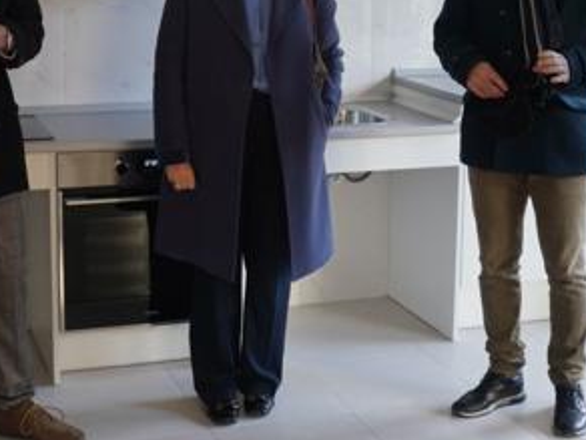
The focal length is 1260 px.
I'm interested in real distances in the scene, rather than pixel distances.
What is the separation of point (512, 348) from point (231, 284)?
812mm

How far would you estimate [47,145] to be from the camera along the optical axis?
11.8 ft

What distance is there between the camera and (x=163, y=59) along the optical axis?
10.9 feet

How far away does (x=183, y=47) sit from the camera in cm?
331

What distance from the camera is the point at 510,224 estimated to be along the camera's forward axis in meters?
3.43

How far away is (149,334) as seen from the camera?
3.95 m

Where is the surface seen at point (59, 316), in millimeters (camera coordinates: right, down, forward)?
(-688, 282, 3813)

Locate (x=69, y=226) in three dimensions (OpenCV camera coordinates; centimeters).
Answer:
(-65, 2, 372)

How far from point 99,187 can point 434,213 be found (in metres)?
1.19

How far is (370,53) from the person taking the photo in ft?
14.8

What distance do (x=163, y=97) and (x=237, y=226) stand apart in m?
0.39

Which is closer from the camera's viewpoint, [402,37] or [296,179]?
[296,179]

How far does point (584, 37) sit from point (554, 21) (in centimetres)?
11

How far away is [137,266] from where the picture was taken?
3848 mm

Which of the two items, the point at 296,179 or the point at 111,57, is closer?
the point at 296,179

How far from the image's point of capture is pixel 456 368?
156 inches

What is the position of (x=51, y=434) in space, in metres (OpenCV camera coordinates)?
(-0.62, 0.55, 3.34)

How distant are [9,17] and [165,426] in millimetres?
1171

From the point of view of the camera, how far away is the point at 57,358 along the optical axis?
3832 mm

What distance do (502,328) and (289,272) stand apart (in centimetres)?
62
